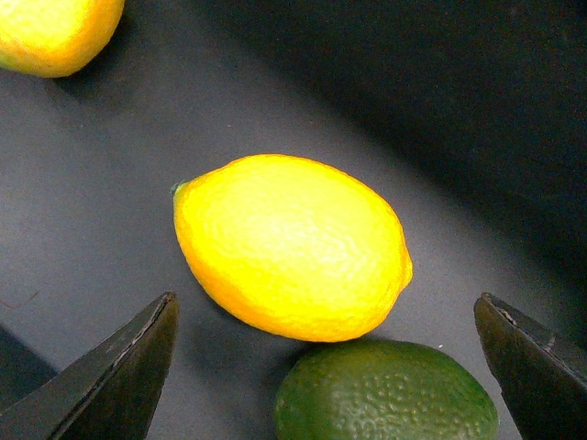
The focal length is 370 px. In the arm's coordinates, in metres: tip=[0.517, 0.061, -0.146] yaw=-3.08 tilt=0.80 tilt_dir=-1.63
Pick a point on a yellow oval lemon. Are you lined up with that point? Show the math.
Yellow oval lemon: at (291, 246)
Going straight down, the gripper lands at: (310, 309)
Error right in the image ≈ -0.008 m
Error up in the image ≈ 0.020 m
Image right, in the arm's axes = (cos(yaw), sin(yaw)) = (cos(-3.08), sin(-3.08)) = (-0.998, -0.062)
Image up, in the arm's axes = (-sin(yaw), cos(yaw)) = (0.062, -0.998)
Move = error right · image right + error up · image up = -0.008 · (-0.998, -0.062) + 0.020 · (0.062, -0.998) = (0.009, -0.019) m
Target = tip + move = (0.517, 0.061) + (0.009, -0.019) = (0.526, 0.042) m
Length of the move = √(0.009² + (-0.019)²) = 0.021 m
Lined up (within 0.02 m)? 0.021 ≥ 0.02, so no
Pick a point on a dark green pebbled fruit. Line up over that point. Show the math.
Dark green pebbled fruit: at (385, 396)
Going straight down, the gripper lands at: (310, 309)
Error right in the image ≈ 0.026 m
Error up in the image ≈ -0.028 m
Image right, in the arm's axes = (cos(yaw), sin(yaw)) = (cos(-3.08), sin(-3.08)) = (-0.998, -0.062)
Image up, in the arm's axes = (-sin(yaw), cos(yaw)) = (0.062, -0.998)
Move = error right · image right + error up · image up = 0.026 · (-0.998, -0.062) + (-0.028) · (0.062, -0.998) = (-0.028, 0.026) m
Target = tip + move = (0.517, 0.061) + (-0.028, 0.026) = (0.489, 0.087) m
Length of the move = √((-0.028)² + 0.026²) = 0.038 m
Lined up before moving (within 0.02 m)? 0.038 ≥ 0.02, so no
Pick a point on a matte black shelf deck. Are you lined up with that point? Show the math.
Matte black shelf deck: at (93, 182)
Going straight down, the gripper lands at: (310, 309)
Error right in the image ≈ -0.096 m
Error up in the image ≈ 0.058 m
Image right, in the arm's axes = (cos(yaw), sin(yaw)) = (cos(-3.08), sin(-3.08)) = (-0.998, -0.062)
Image up, in the arm's axes = (-sin(yaw), cos(yaw)) = (0.062, -0.998)
Move = error right · image right + error up · image up = -0.096 · (-0.998, -0.062) + 0.058 · (0.062, -0.998) = (0.099, -0.052) m
Target = tip + move = (0.517, 0.061) + (0.099, -0.052) = (0.616, 0.009) m
Length of the move = √(0.099² + (-0.052)²) = 0.112 m
Lined up (within 0.02 m)? 0.112 ≥ 0.02, so no
